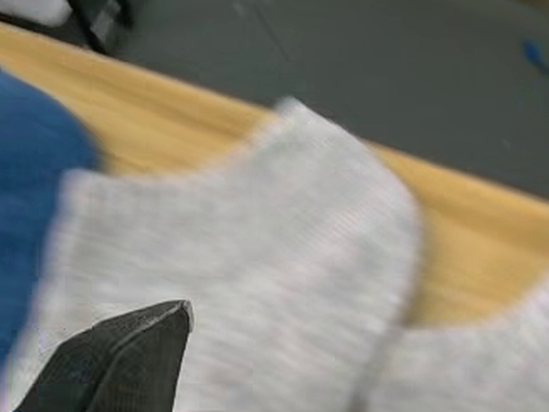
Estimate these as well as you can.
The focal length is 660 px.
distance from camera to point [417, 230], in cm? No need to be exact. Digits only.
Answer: 16
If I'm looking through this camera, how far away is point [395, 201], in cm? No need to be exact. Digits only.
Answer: 16
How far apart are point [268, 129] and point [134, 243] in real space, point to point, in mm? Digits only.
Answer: 47
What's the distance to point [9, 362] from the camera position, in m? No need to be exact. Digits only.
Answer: 0.17
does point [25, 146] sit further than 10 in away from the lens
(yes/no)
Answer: no
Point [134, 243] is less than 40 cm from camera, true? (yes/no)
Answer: yes
